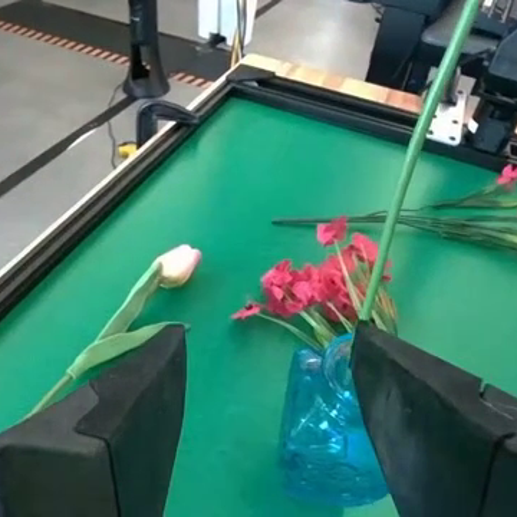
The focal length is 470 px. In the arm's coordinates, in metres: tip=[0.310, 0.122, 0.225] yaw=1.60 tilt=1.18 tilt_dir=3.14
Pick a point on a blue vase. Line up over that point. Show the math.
Blue vase: pixel (329, 464)
Where the gripper would land: below the picture
Gap right in the picture ≈ 0.053 m
Gap up in the picture ≈ 0.038 m
Picture right, in the arm's axes = (cos(yaw), sin(yaw)) = (cos(1.60), sin(1.60)) = (-0.029, 1.000)
Picture up, in the arm's axes = (-sin(yaw), cos(yaw)) = (-1.000, -0.029)
Move = gap right · picture right + gap up · picture up = 0.053 · (-0.029, 1.000) + 0.038 · (-1.000, -0.029) = (-0.040, 0.052) m
Goal = tip + move = (0.310, 0.122) + (-0.040, 0.052) = (0.270, 0.174) m
Length of the move = √((-0.040)² + 0.052²) = 0.066 m
Lined up already (within 0.02 m)? 0.066 ≥ 0.02, so no
